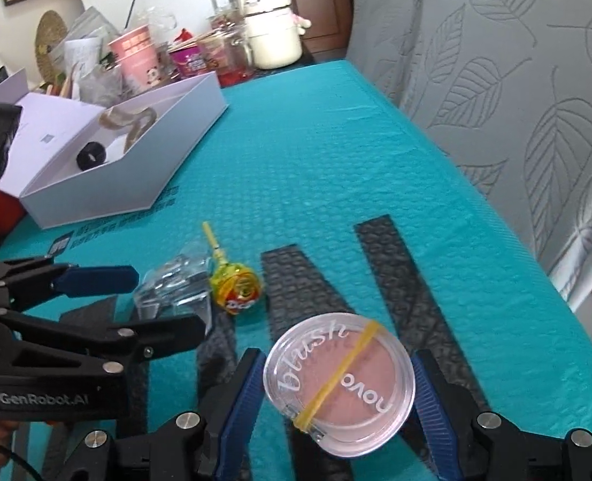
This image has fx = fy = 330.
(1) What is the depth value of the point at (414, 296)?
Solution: 6.1 inches.
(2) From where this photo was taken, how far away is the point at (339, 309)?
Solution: 6.5 inches.
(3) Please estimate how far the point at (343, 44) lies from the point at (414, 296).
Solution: 162.7 inches.
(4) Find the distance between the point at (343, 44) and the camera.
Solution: 136.7 inches.
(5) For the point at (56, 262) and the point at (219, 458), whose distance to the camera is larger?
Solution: The point at (56, 262).
